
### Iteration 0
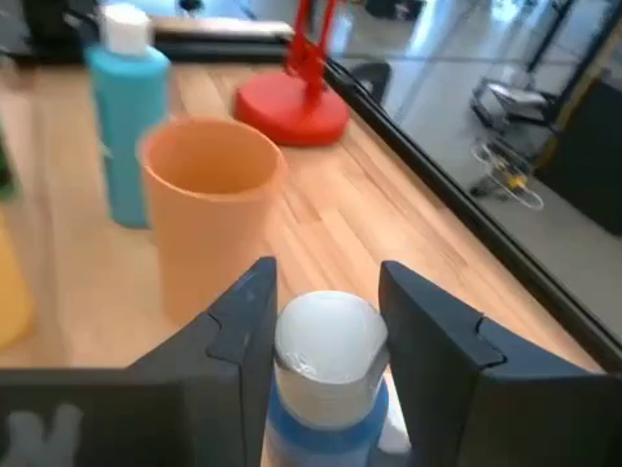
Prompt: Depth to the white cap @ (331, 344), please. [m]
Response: 0.10 m


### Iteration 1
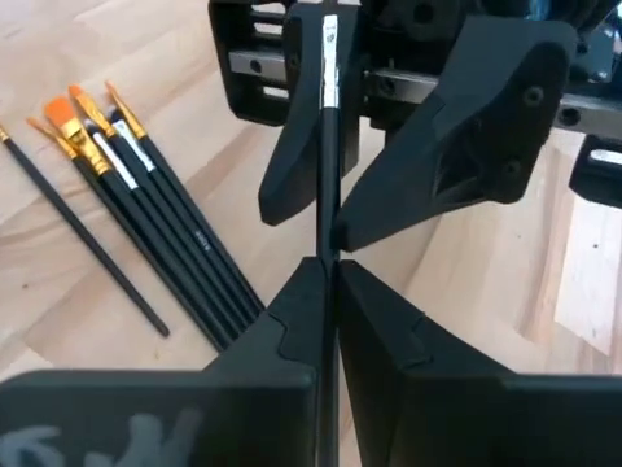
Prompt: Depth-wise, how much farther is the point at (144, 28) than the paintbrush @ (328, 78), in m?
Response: 0.17 m

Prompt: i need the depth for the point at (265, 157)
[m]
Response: 0.26 m


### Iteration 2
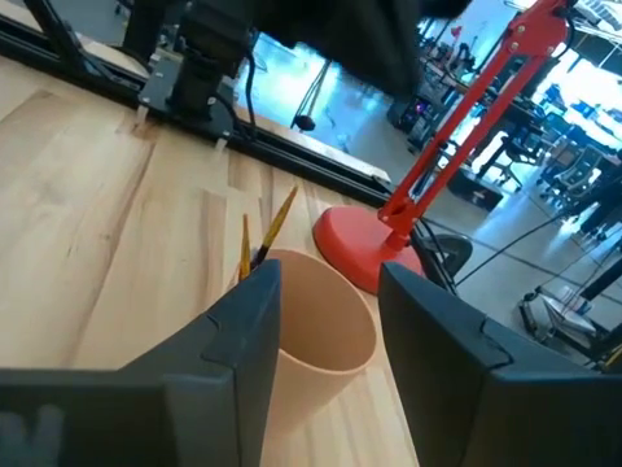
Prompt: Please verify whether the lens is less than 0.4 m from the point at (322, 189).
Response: No

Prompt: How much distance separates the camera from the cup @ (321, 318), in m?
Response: 0.24 m

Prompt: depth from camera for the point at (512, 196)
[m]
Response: 4.97 m

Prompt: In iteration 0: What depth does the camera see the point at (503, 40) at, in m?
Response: 4.08 m

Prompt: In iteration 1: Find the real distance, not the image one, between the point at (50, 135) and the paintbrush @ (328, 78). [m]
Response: 0.18 m

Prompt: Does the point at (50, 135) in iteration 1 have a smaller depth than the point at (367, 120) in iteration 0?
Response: Yes

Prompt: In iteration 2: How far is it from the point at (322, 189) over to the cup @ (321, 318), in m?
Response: 0.41 m

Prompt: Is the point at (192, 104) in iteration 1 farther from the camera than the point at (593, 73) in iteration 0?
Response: No

